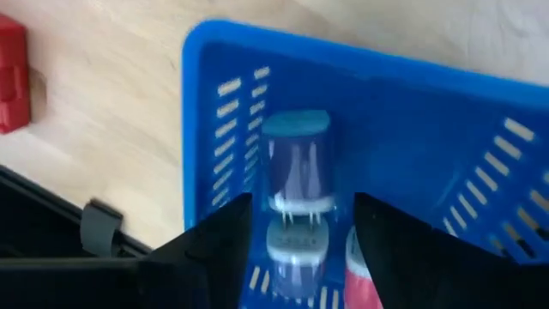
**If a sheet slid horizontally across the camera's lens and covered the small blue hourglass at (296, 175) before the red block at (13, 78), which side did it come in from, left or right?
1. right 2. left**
1. right

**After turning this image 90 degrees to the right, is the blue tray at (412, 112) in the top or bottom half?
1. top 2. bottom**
2. bottom

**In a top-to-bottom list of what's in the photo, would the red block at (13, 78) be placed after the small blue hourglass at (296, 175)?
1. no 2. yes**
1. no

